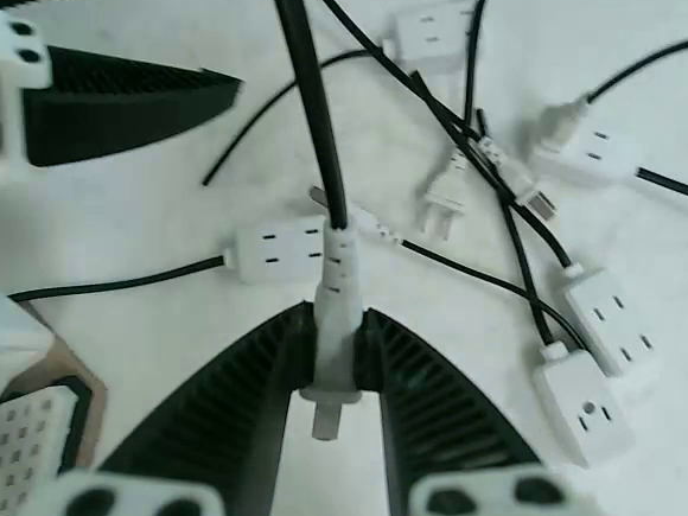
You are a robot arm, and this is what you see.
[INFO] the point at (x=675, y=5) observed depth: 313mm
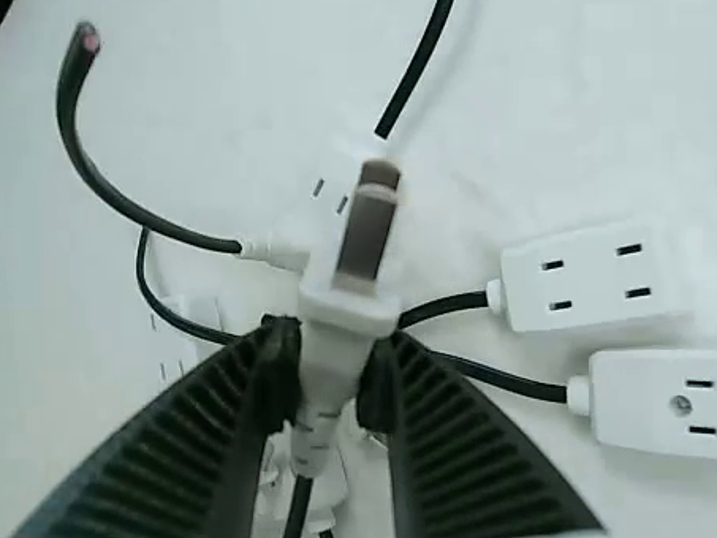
[INFO] the point at (x=22, y=320) observed depth: 415mm
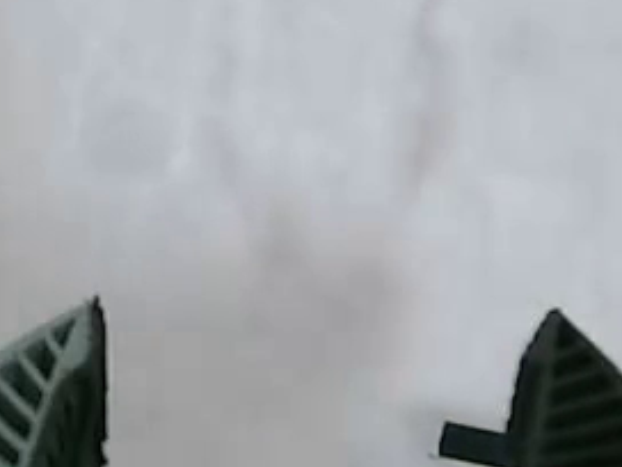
[INFO] the point at (x=298, y=241) observed depth: 146mm
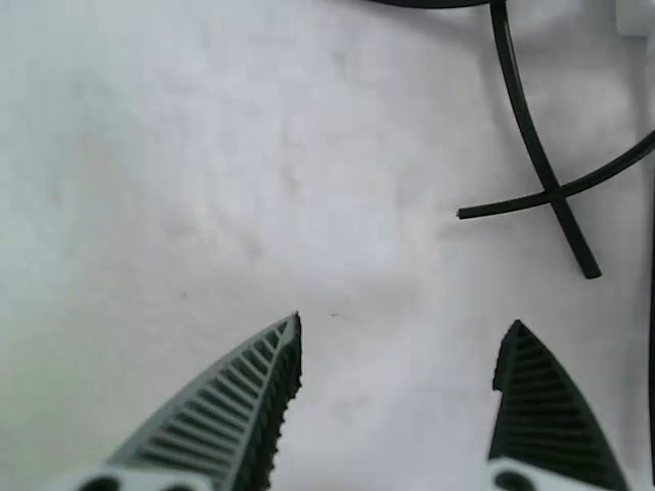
[INFO] the point at (x=94, y=53) observed depth: 154mm
